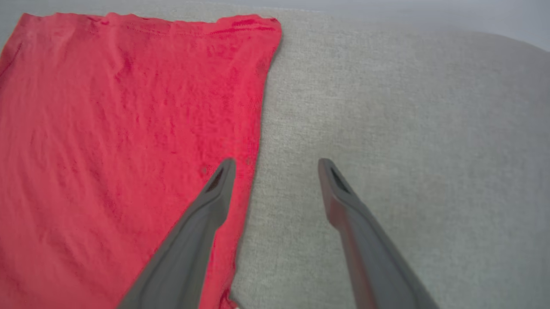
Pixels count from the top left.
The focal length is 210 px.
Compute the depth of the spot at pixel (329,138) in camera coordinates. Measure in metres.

0.194

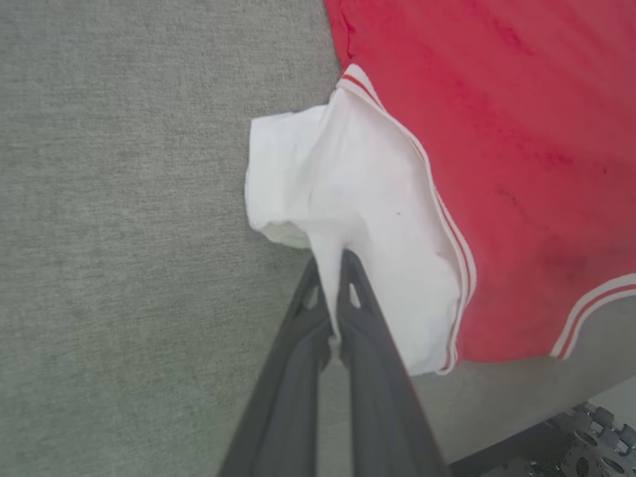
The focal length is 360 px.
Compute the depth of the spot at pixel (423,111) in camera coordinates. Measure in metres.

0.195

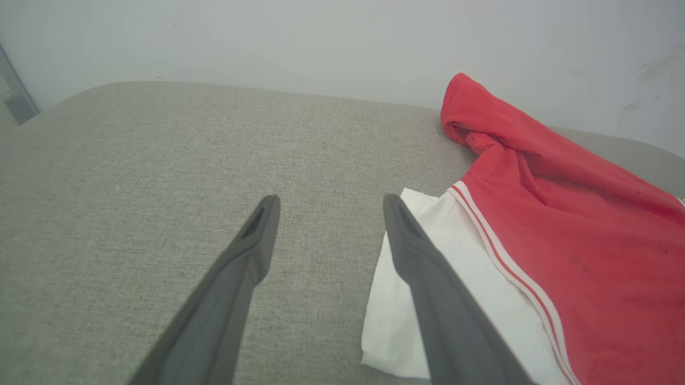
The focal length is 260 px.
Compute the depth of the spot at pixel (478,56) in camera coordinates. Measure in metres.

0.532

